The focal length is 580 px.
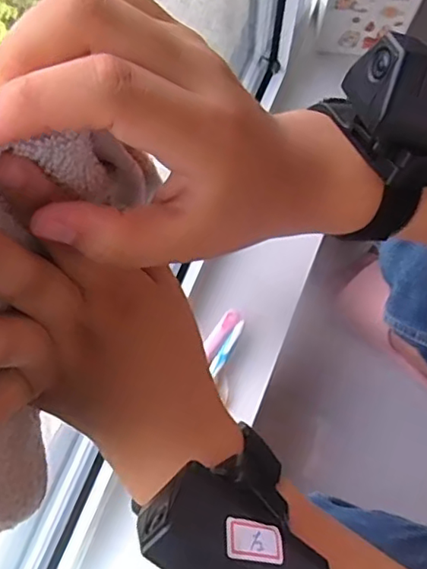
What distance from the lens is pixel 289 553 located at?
21.3cm

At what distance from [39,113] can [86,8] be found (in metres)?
0.031

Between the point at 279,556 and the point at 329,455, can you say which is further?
the point at 329,455

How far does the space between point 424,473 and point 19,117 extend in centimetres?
85.4

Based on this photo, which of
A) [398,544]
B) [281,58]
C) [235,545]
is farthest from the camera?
[281,58]

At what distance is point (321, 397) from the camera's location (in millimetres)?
1104

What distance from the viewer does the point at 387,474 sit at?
0.882 m

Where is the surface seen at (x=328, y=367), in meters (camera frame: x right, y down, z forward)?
(0.220, 0.159, 1.107)

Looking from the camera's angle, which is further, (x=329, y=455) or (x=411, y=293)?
(x=329, y=455)

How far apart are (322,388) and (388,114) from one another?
95.2cm

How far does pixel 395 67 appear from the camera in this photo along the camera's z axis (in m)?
0.203

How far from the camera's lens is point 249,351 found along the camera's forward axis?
63.2cm

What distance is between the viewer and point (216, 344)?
2.041 feet

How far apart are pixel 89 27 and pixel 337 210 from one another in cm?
12.4

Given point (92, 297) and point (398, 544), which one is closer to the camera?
point (92, 297)

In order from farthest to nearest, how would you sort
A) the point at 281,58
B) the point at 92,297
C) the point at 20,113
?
the point at 281,58 > the point at 92,297 > the point at 20,113

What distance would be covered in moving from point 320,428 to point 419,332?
25.69 inches

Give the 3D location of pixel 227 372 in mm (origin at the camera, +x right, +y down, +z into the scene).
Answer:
(15, 94, 623)

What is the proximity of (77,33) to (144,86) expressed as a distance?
0.023 metres

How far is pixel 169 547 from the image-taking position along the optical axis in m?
0.197

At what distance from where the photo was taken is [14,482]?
248mm

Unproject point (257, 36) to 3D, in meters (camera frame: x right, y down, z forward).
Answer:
(0.050, -0.282, 0.661)

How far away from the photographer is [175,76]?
0.172 meters
